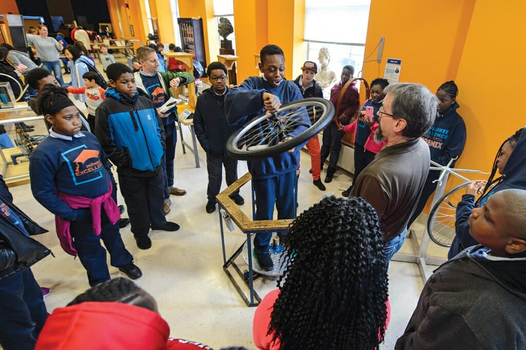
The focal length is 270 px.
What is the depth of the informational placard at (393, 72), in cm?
294.7
